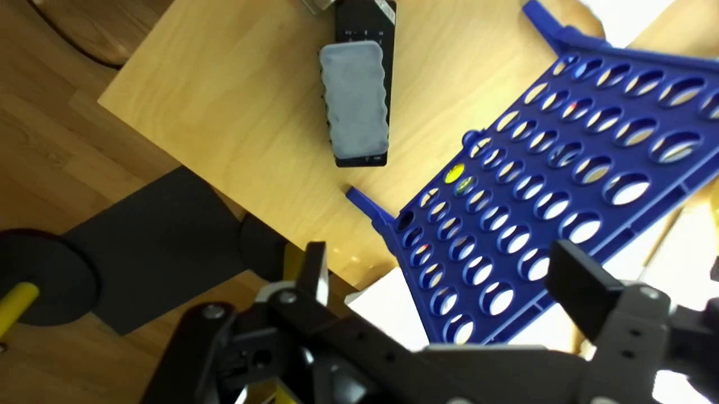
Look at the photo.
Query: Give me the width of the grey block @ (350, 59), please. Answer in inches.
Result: It's about 2.1 in across.
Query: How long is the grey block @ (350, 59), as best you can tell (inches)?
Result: Roughly 4.1 in.
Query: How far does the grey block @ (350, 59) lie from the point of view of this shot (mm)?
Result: 363 mm from the camera.
